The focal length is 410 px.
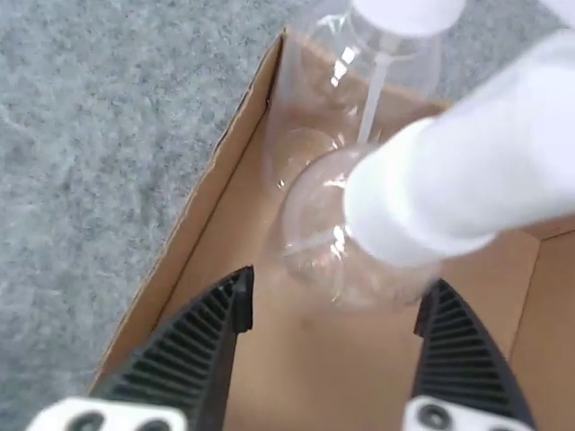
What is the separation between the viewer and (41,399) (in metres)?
0.212

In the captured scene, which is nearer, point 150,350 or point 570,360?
point 150,350

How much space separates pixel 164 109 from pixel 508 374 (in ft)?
0.820

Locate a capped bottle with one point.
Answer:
(314, 234)

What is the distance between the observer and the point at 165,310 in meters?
0.230

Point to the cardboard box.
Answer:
[225,171]

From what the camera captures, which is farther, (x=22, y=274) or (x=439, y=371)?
(x=22, y=274)

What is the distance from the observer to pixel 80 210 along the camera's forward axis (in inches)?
9.63

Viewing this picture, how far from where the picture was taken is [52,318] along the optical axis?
220 mm

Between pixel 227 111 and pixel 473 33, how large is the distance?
190 millimetres

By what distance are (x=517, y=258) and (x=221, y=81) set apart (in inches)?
8.95

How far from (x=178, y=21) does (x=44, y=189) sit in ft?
0.473

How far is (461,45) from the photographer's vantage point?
298mm

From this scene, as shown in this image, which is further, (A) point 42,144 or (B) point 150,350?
(A) point 42,144

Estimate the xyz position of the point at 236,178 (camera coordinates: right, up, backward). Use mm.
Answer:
(-29, 22, -256)

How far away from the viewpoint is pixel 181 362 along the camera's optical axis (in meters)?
0.093

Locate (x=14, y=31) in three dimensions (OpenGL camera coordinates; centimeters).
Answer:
(-18.0, 12.2, -27.3)

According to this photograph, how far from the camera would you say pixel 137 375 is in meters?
0.088

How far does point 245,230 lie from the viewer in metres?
0.248
